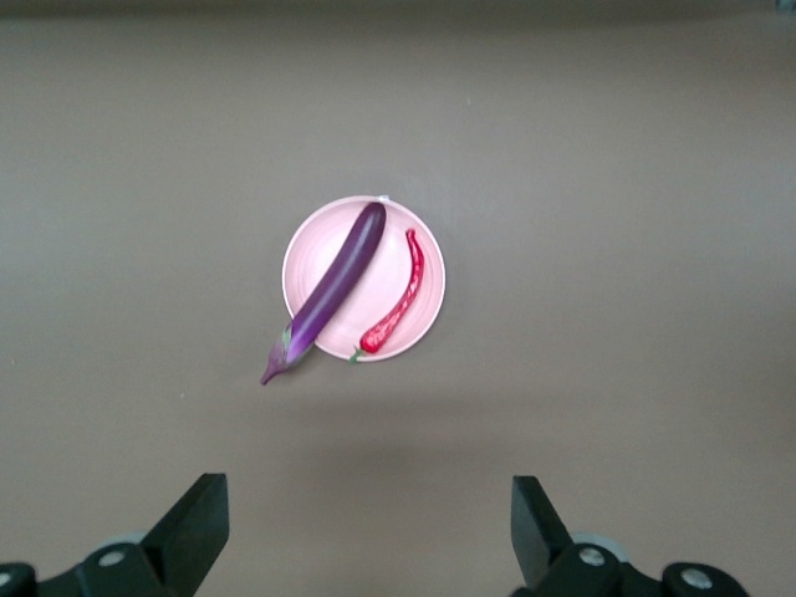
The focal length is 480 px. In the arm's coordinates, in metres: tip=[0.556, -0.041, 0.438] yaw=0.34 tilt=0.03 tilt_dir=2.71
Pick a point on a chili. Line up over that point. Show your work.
Chili: at (401, 310)
Spot straight below the gripper: (403, 331)
Gap right in the image ≈ -0.001 m
Gap up in the image ≈ 0.027 m
Image right, in the arm's axes = (cos(yaw), sin(yaw)) = (cos(0.34), sin(0.34)) = (0.943, 0.333)
Image up, in the arm's axes = (-sin(yaw), cos(yaw)) = (-0.333, 0.943)
Move = gap right · image right + gap up · image up = -0.001 · (0.943, 0.333) + 0.027 · (-0.333, 0.943) = (-0.010, 0.025) m
Target = tip + move = (0.556, -0.041) + (-0.010, 0.025) = (0.546, -0.016) m
Length of the move = √((-0.010)² + 0.025²) = 0.027 m
Lined up before the move (within 0.02 m)? 0.027 ≥ 0.02, so no
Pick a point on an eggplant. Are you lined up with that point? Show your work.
Eggplant: at (333, 286)
Spot straight below the gripper: (403, 331)
Gap right in the image ≈ -0.078 m
Gap up in the image ≈ 0.058 m
Image right, in the arm's axes = (cos(yaw), sin(yaw)) = (cos(0.34), sin(0.34)) = (0.943, 0.333)
Image up, in the arm's axes = (-sin(yaw), cos(yaw)) = (-0.333, 0.943)
Move = gap right · image right + gap up · image up = -0.078 · (0.943, 0.333) + 0.058 · (-0.333, 0.943) = (-0.093, 0.029) m
Target = tip + move = (0.556, -0.041) + (-0.093, 0.029) = (0.463, -0.012) m
Length of the move = √((-0.093)² + 0.029²) = 0.097 m
Lined up (within 0.02 m)? 0.097 ≥ 0.02, so no
